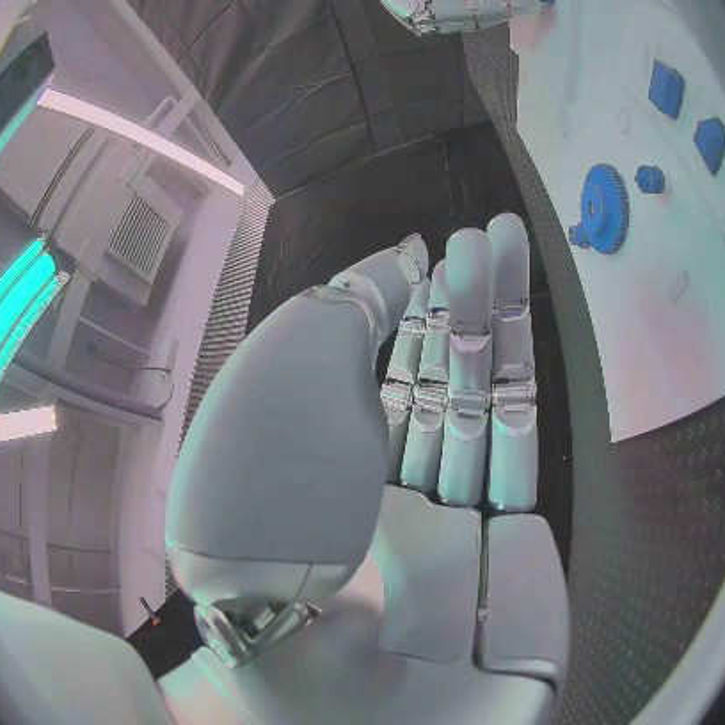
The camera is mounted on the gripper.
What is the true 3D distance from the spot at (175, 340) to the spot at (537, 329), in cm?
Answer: 199.4
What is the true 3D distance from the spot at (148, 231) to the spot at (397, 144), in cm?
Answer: 187.8
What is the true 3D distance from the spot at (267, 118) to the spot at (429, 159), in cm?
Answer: 83.6
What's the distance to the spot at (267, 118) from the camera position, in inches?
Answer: 36.1
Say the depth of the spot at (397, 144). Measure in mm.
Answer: 1015
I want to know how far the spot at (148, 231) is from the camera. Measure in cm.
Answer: 130.4
